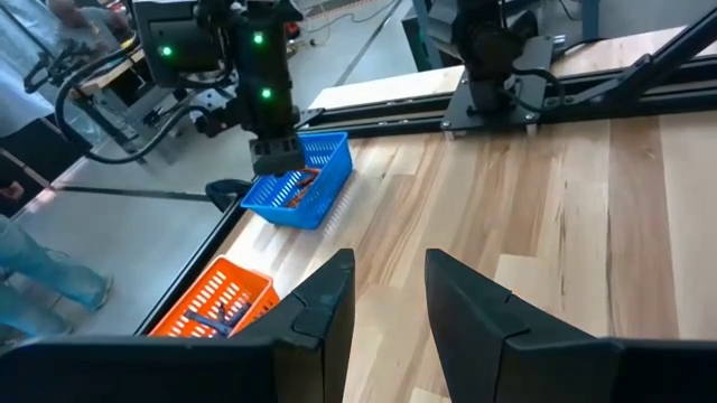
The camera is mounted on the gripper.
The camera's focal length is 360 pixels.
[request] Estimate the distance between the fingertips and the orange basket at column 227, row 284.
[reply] Approximately 396 mm.
